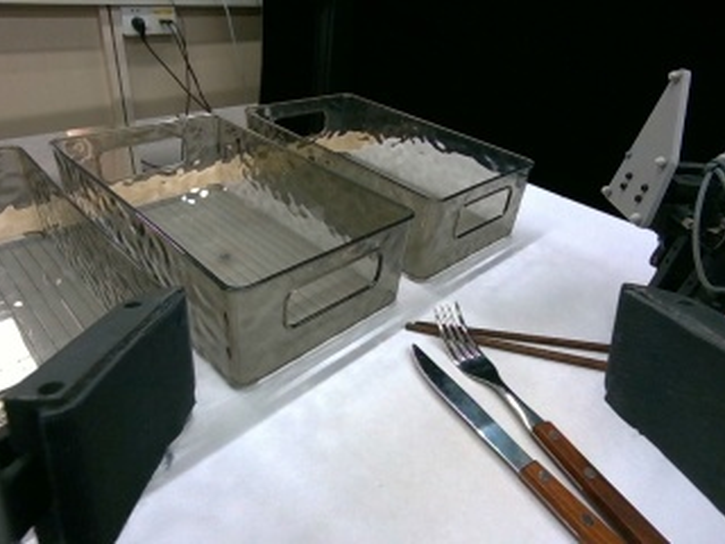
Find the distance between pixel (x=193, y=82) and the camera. approx. 162.9 centimetres
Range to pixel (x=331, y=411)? approx. 29.0 centimetres
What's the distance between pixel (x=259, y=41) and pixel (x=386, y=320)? approx. 165.4 centimetres
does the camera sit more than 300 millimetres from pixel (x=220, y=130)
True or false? true
